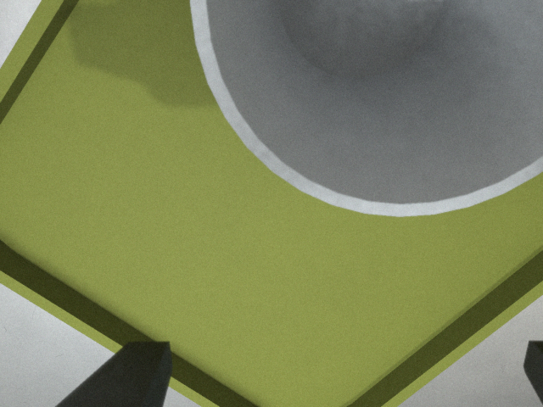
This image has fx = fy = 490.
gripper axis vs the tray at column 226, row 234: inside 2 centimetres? No
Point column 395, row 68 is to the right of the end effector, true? Yes
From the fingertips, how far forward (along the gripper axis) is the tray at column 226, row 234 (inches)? 4.5 inches along the approach axis.
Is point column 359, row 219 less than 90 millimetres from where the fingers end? No
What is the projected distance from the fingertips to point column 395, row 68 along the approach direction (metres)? Around 0.109 metres forward.
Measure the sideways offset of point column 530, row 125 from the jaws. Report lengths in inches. I'd say 1.7 inches right.
